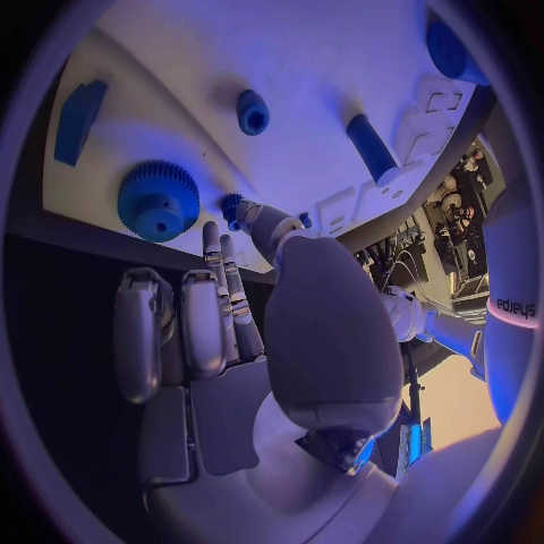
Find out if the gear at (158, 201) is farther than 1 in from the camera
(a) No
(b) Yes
b
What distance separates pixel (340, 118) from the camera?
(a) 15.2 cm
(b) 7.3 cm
b
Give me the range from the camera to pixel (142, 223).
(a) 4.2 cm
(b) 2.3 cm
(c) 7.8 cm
c
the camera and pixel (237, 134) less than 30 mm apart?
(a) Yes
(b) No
b
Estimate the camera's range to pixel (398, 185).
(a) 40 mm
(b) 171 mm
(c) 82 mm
b
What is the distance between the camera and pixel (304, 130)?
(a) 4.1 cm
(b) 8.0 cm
b
